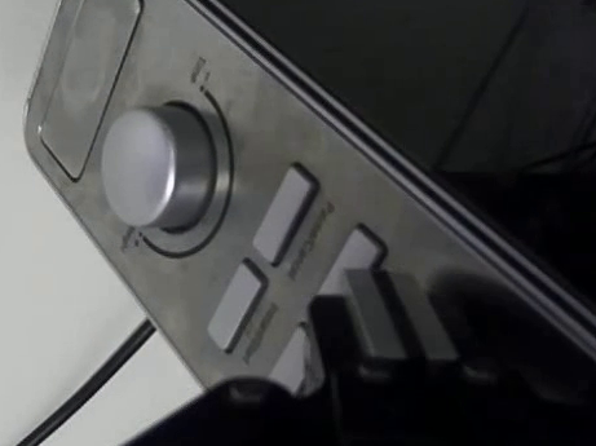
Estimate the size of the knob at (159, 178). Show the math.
Actual span ≈ 3.0 cm
Opposite edges: (159, 106), (159, 230)
Span in the image = 230 − 106 = 124 px
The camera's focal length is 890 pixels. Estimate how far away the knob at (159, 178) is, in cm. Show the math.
Depth = focal length × actual span / span in the image = 890 × 3.0 / 124 = 21.5 cm
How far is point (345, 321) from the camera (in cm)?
14.6
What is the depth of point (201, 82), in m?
0.216
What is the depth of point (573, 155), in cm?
14.9
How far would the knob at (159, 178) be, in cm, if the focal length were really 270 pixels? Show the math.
Depth = focal length × actual span / span in the image = 270 × 3.0 / 124 = 6.5 cm
